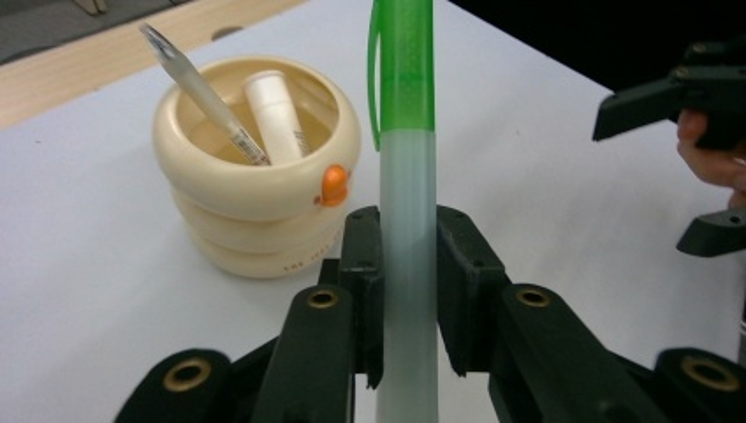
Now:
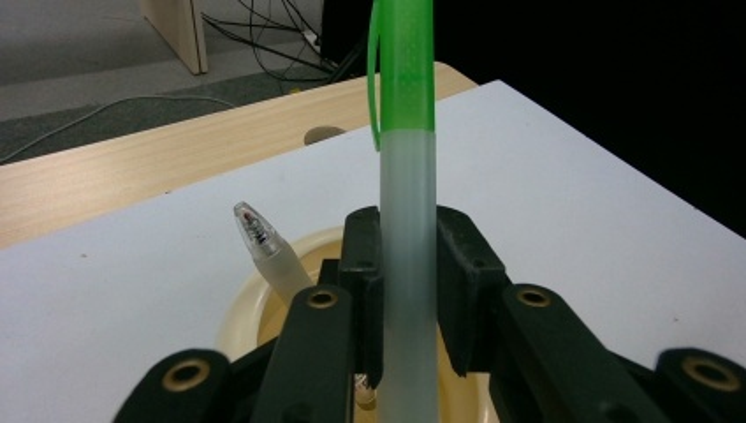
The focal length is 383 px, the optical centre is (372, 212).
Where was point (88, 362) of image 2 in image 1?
[66, 210]
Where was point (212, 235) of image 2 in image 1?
[142, 118]
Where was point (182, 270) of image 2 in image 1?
[123, 145]
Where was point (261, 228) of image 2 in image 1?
[159, 43]
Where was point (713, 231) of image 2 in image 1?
[561, 72]
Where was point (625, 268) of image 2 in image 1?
[487, 105]
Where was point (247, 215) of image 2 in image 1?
[147, 35]
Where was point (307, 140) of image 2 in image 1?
[213, 37]
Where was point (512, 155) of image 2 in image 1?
hidden
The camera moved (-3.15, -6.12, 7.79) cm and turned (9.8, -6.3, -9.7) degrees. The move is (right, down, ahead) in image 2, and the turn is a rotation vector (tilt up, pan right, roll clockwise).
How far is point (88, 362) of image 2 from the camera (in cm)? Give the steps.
Same point in image 1: (66, 210)
Lens distortion: small
Corrected for the turn = (66, 210) rotated by (-9.8, 6.3, 9.7) degrees = (128, 229)
Disparity in y = 229 - 362 = -133 px
Pixels from centre = 229 - 212 = 17 px
Depth = (focal length * move down - pixels from centre * move ahead) / disparity = (383 * (-6.12) - 17 * 7.79) / (-133) = (-2343.96 - 132.43) / (-133) = -2476.39 / (-133) = 18.6 cm
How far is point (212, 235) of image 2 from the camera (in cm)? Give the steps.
Same point in image 1: (142, 118)
Lens distortion: small
Corrected for the turn = (142, 118) rotated by (-9.8, 6.3, 9.7) degrees = (214, 158)
Disparity in y = 158 - 235 = -77 px
Pixels from centre = 158 - 212 = -54 px
Depth = (focal length * move down - pixels from centre * move ahead) / disparity = (383 * (-6.12) - (-54) * 7.79) / (-77) = (-2343.96 - (-420.66)) / (-77) = -1923.3 / (-77) = 25.0 cm
